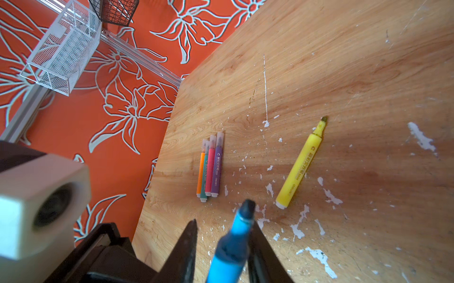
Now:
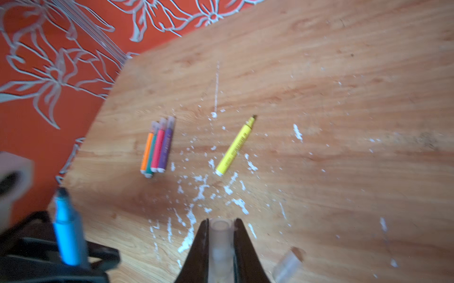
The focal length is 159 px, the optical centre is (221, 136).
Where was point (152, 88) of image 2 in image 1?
[201, 104]
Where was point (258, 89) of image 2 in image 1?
[325, 77]
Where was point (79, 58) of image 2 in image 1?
[146, 92]
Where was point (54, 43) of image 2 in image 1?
[128, 85]
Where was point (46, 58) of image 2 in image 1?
[125, 99]
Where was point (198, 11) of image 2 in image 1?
[235, 9]
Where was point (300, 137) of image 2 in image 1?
[429, 145]
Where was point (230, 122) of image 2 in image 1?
[288, 132]
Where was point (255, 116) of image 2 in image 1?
[325, 118]
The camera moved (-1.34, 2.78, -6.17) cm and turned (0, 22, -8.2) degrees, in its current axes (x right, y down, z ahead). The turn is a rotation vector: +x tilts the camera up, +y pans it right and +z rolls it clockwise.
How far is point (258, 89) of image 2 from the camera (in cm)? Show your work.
In image 1: (325, 77)
Lens distortion: small
Corrected for the turn = (325, 77) rotated by (0, -22, 8.2) degrees = (258, 95)
Disparity in y = 95 - 89 = 6 px, too small to triangulate
Depth by eye ≈ 33.4 cm
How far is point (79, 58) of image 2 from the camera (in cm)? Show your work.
In image 1: (146, 92)
Lens distortion: small
Corrected for the turn = (146, 92) rotated by (0, -22, 8.2) degrees = (60, 59)
Disparity in x = 60 - 79 = -19 px
Pixels from centre = 60 - 221 = -161 px
Depth = (focal length * move right - pixels from centre * move ahead) / disparity = (159 * (-1.34) - (-161) * (-6.17)) / (-19) = (-213.06 - 993.37) / (-19) = -1206.43 / (-19) = 63.5 cm
